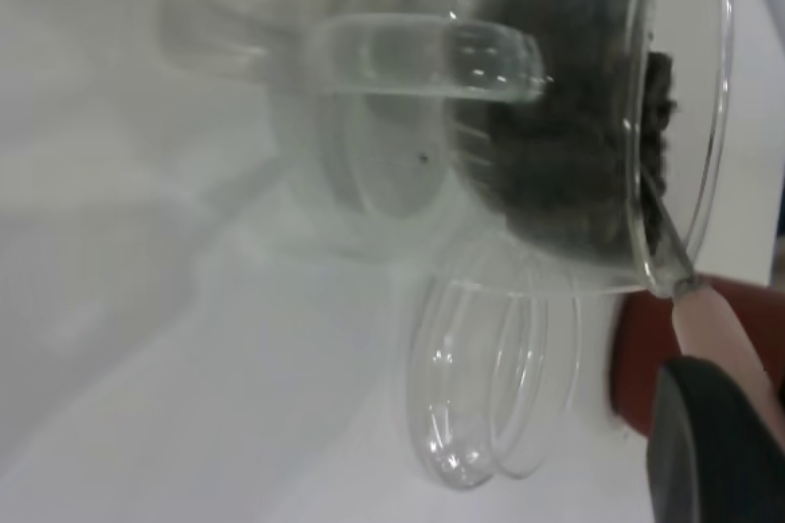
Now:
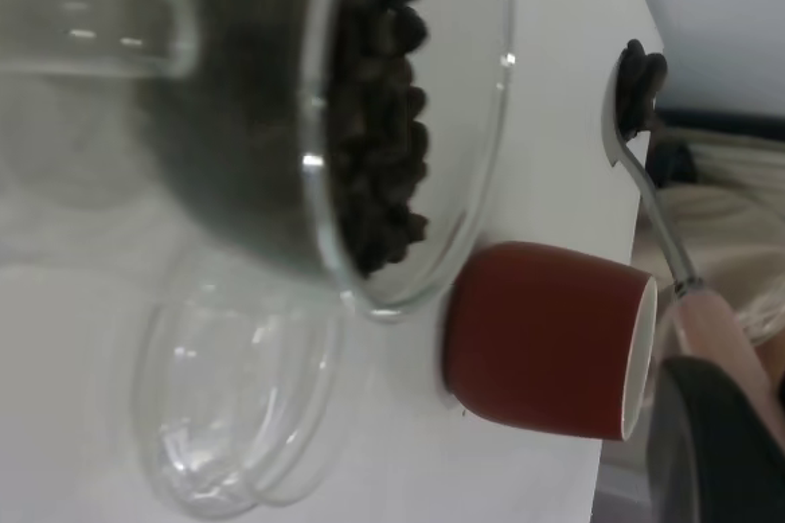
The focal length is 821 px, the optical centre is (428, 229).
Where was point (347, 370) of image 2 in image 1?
[546, 375]
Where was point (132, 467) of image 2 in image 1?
[409, 433]
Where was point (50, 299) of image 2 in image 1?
[370, 286]
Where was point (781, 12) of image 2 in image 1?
out of view
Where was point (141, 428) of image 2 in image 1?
[416, 401]
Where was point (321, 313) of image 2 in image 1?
[530, 321]
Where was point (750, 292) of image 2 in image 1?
out of view
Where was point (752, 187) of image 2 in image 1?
out of view
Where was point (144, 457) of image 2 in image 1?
[417, 426]
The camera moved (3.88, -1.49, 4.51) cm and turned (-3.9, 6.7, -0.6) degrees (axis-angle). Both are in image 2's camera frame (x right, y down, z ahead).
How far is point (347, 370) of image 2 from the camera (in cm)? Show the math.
Same point in image 1: (546, 375)
Lens distortion: small
Without the rotation = (546, 375) rotated by (3.9, -6.7, 0.6) degrees = (447, 317)
Shift in x = 447 - 347 = 100 px
Pixels from centre = 447 - 428 = 19 px
Depth = (focal length · move right - pixels from centre · move ahead) / shift = (821 · 3.88 - 19 · 4.51) / 100 = (3185.48 - 85.69) / 100 = 3099.79 / 100 = 31.0 cm
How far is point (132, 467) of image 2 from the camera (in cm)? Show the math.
Same point in image 1: (409, 433)
Lens distortion: small
Without the rotation = (409, 433) rotated by (3.9, -6.7, 0.6) degrees = (311, 375)
Shift in x = 311 - 132 = 179 px
Pixels from centre = 311 - 428 = -117 px
Depth = (focal length · move right - pixels from centre · move ahead) / shift = (821 · 3.88 - (-117) · 4.51) / 179 = (3185.48 - (-527.67)) / 179 = 3713.15 / 179 = 20.7 cm
